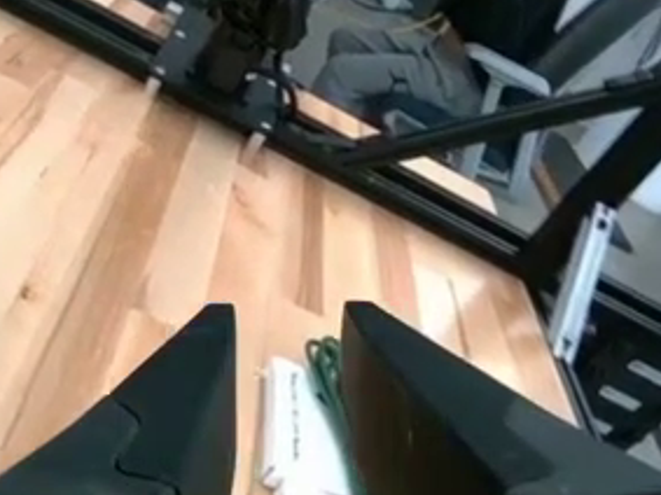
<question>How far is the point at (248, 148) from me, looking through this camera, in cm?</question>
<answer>68.1 centimetres</answer>
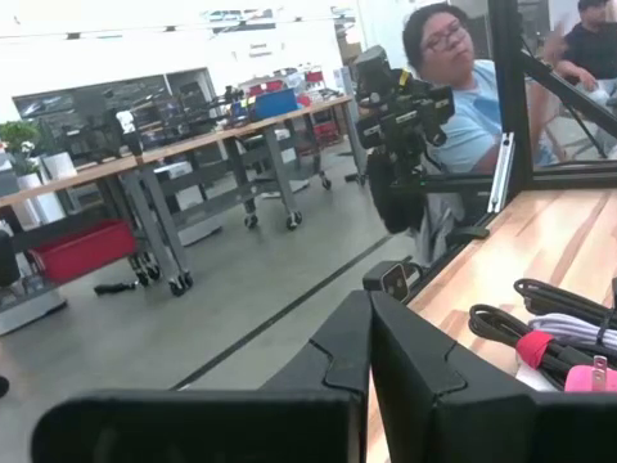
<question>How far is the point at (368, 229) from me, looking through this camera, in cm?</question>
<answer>305.1 centimetres</answer>
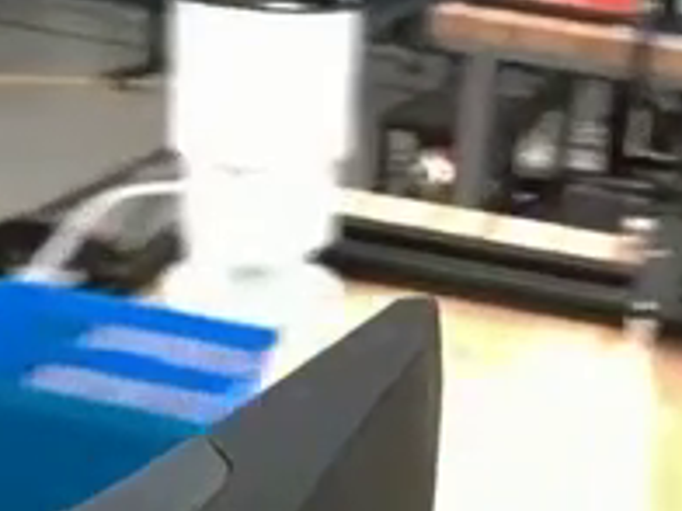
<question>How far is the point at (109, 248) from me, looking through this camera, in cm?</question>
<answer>71.6 centimetres</answer>
